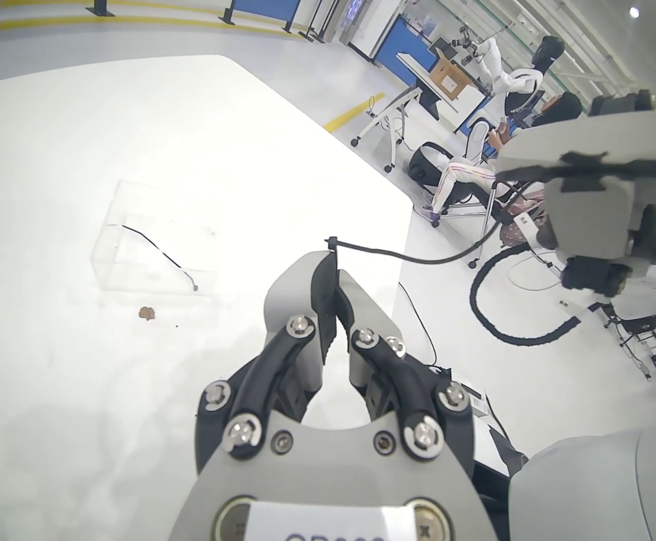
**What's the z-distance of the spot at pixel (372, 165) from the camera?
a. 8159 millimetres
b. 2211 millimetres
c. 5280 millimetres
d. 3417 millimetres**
b. 2211 millimetres

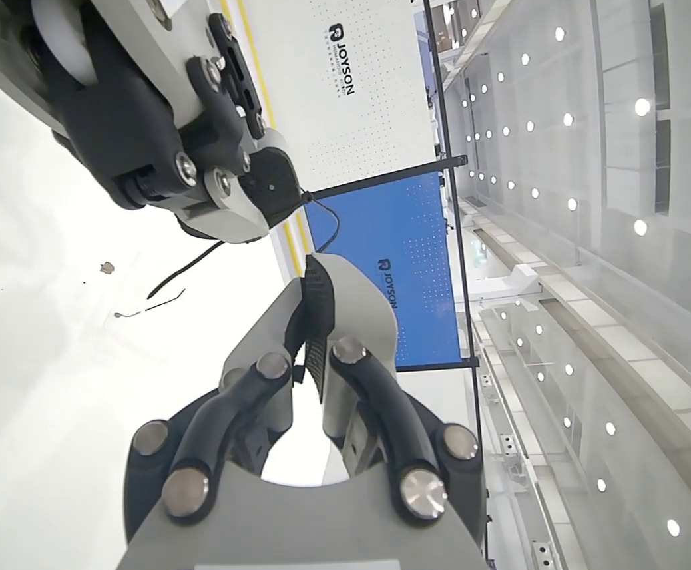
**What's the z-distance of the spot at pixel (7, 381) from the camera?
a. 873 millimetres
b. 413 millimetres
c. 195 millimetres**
c. 195 millimetres

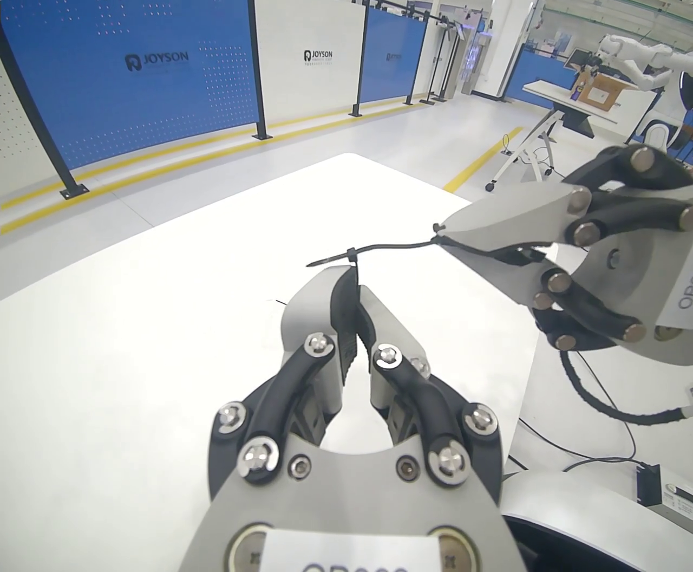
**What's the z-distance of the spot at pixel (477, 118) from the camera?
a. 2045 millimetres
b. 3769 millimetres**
b. 3769 millimetres

